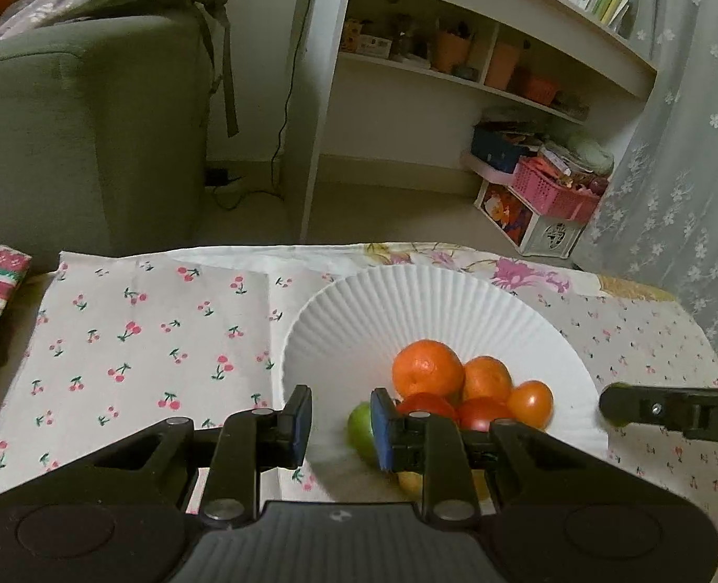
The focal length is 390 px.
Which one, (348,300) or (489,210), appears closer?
(348,300)

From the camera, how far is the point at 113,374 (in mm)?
211

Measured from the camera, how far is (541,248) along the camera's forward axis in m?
1.173

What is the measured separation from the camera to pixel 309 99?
2.498 ft

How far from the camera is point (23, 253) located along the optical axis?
239 millimetres

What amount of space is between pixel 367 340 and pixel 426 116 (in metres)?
1.144

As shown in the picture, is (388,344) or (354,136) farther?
(354,136)

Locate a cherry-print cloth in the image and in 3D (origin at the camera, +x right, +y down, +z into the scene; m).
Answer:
[143,336], at (-0.149, 0.030, 0.240)

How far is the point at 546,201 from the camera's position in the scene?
1.047 meters

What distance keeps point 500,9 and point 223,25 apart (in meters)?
0.552

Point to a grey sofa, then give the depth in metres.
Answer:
(69,121), 0.194 metres

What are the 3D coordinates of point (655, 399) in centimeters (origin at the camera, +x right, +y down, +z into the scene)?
(14.3, 4.9, 14.1)

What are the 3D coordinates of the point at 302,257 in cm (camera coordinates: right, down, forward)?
(-4.9, -2.9, 33.6)

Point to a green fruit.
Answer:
(362,433)

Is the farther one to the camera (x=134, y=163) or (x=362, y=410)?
(x=134, y=163)

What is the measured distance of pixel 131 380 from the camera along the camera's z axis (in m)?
0.212

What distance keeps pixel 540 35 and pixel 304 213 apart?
69.7 cm

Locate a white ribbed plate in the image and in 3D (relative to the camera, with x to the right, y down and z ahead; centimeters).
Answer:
(436, 310), at (5.7, 1.3, 28.3)

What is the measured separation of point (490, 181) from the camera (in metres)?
1.294

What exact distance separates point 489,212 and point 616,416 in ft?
4.114

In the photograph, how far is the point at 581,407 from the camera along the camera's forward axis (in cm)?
22.7
